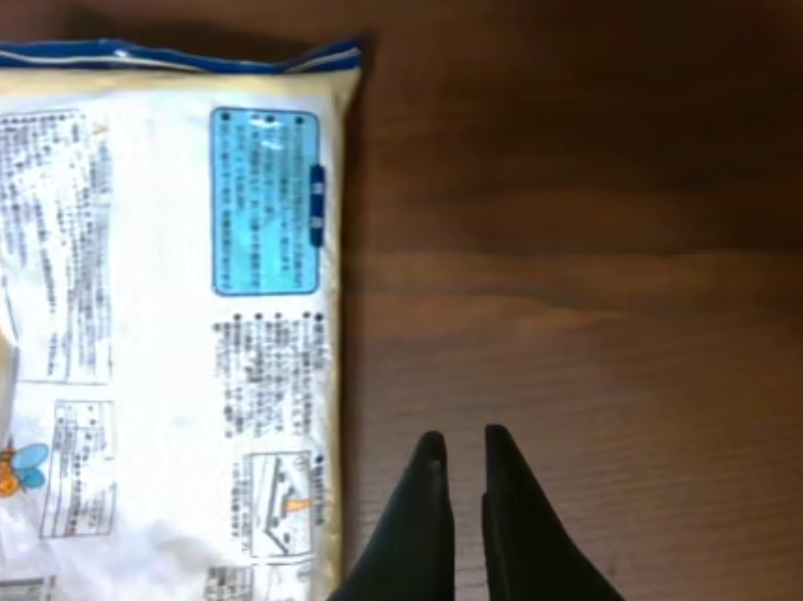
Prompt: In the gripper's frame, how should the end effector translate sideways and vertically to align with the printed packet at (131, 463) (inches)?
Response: left: 4.0 and down: 2.6

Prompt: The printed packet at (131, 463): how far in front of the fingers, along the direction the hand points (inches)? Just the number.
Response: 3.0

